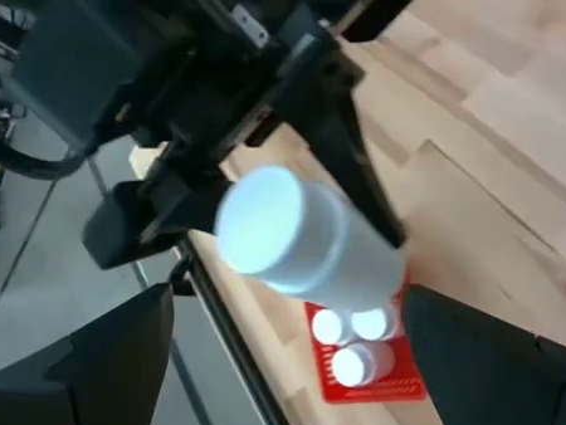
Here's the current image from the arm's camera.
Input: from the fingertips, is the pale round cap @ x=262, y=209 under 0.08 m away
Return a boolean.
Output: True
